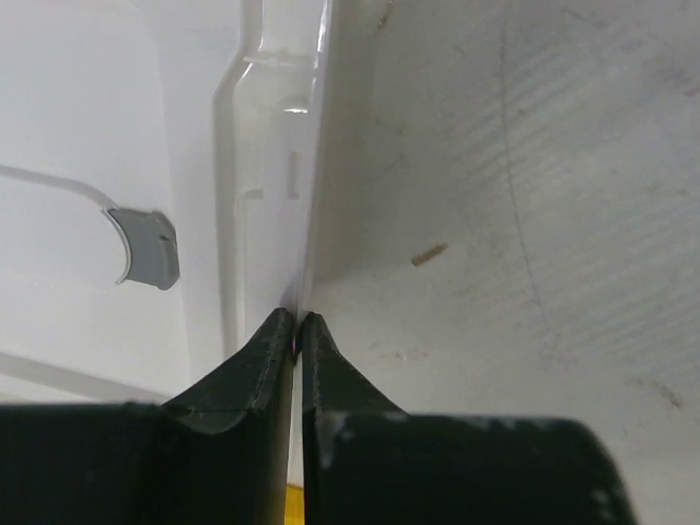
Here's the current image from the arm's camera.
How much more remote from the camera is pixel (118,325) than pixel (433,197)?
about 4.5 centimetres
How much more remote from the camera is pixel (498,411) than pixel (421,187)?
about 4.4 centimetres
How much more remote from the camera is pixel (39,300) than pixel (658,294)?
about 3.8 centimetres
